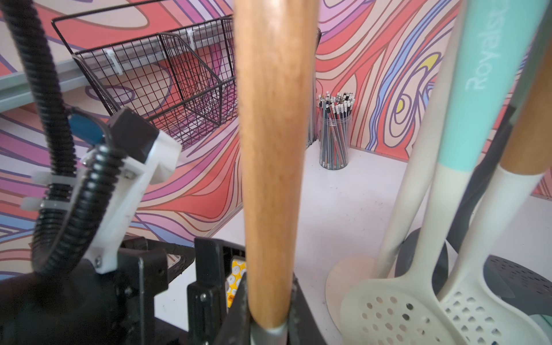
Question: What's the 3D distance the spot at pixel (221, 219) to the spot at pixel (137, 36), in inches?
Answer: Straight line: 16.8 in.

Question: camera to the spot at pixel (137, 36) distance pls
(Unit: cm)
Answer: Estimated at 30.7 cm.

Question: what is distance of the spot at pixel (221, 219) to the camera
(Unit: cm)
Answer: 56.6 cm from the camera.

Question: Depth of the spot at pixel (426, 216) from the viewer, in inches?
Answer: Estimated at 4.9 in.

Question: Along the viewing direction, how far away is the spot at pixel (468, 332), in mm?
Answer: The camera is 180 mm from the spot at pixel (468, 332).

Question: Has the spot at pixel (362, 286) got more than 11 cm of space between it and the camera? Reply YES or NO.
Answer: YES

